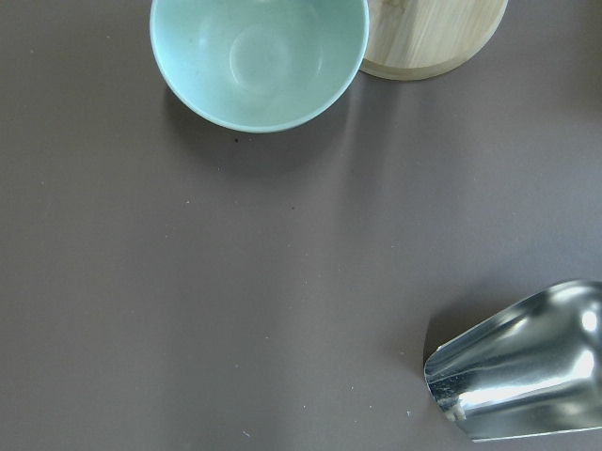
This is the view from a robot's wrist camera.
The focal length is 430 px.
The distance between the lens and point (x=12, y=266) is 0.325 m.
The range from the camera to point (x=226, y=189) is 0.323 m.
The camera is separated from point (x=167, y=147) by 0.325 m.
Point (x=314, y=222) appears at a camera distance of 0.322 m.
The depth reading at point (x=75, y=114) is 0.326 m.
